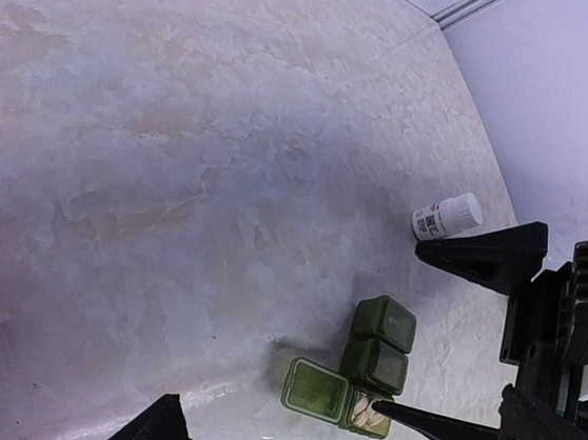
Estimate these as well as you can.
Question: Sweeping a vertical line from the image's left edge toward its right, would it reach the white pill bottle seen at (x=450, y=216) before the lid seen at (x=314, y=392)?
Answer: No

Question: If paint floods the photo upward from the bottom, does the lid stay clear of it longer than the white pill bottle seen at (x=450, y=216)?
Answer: No

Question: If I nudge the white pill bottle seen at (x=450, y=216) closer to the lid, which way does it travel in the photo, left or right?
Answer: Left

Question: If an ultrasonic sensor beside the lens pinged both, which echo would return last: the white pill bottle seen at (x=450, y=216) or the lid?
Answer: The white pill bottle

